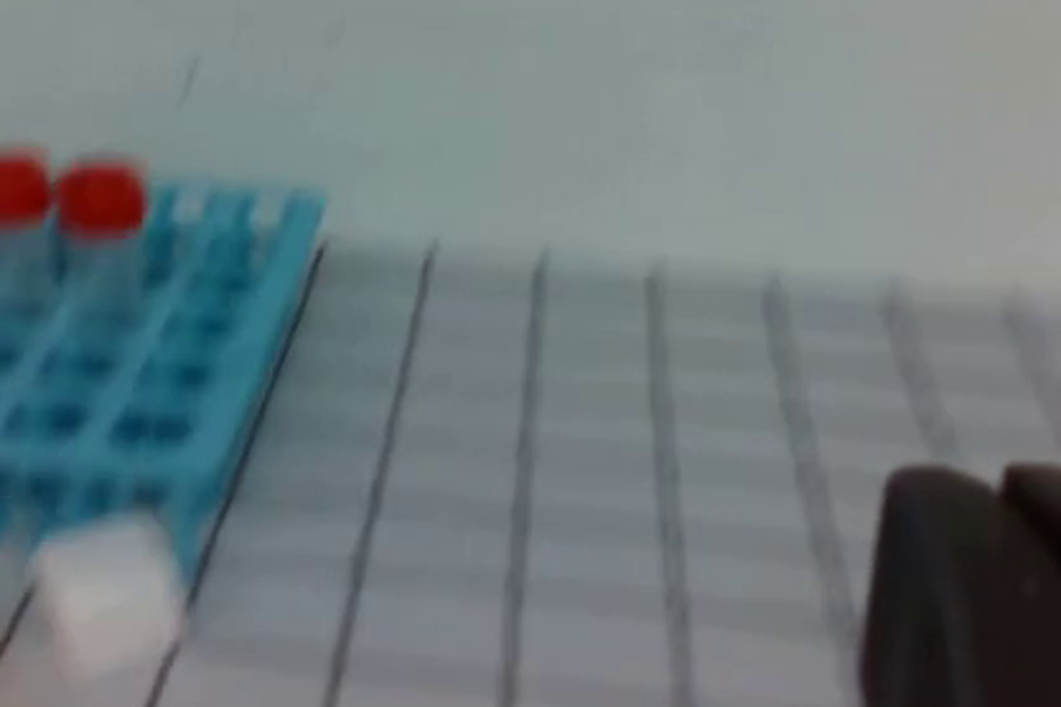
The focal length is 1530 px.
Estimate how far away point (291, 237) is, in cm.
57.8
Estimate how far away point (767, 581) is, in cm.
48.2
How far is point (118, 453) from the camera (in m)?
0.447
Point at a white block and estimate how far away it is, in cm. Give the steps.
Location: (108, 576)
Opposite edges: (46, 614), (179, 571)
Apparent size = √((179 - 46)² + (614 - 571)²) = 140 px
Real size ≈ 3.8 cm
Depth = focal length · real size / apparent size = 1530 · 3.8 / 140 = 41.5 cm
